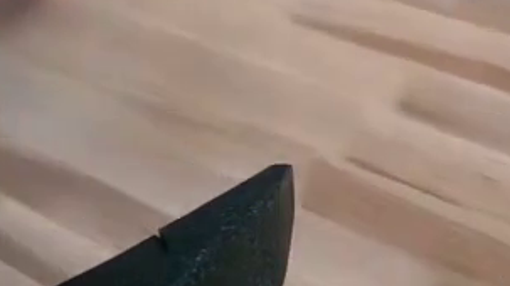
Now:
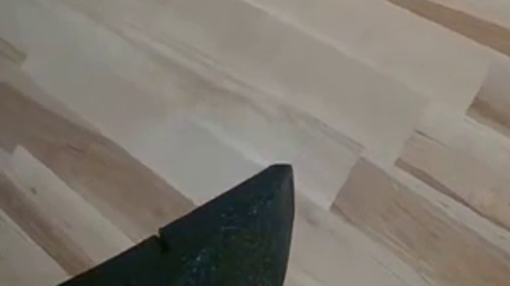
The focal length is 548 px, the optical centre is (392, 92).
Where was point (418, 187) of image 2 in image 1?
[362, 174]
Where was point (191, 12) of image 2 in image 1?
[151, 58]
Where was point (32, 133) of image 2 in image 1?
[10, 180]
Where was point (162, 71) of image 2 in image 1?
[130, 110]
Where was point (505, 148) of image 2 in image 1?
[427, 135]
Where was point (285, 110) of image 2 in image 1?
[245, 129]
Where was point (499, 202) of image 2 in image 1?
[426, 176]
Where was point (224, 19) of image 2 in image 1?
[182, 60]
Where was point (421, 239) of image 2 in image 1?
[370, 214]
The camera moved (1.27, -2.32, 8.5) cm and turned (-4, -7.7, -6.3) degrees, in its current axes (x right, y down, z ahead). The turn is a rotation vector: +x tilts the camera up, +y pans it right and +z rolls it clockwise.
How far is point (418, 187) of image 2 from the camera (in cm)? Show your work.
Match in image 1: (362, 174)
Lens distortion: small
Corrected for the turn = (362, 174) rotated by (4, 7.7, 6.3) degrees = (429, 136)
Parallax in y = 136 - 187 = -51 px
Pixels from centre = 136 - 92 = 44 px
Depth = (focal length · move down - pixels from centre · move ahead) / parallax = (548 · (-2.32) - 44 · 8.5) / (-51) = (-1271.36 - 374) / (-51) = -1645.36 / (-51) = 32.3 cm
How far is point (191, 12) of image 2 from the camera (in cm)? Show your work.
Match in image 1: (151, 58)
Lens distortion: small
Corrected for the turn = (151, 58) rotated by (4, 7.7, 6.3) degrees = (240, 1)
Parallax in x = 240 - 191 = 49 px
Pixels from centre = 240 - 392 = -152 px
Depth = (focal length · move right - pixels from centre · move ahead) / parallax = (548 · 1.27 - (-152) · 8.5) / 49 = (695.96 - (-1292)) / 49 = 1987.96 / 49 = 40.6 cm
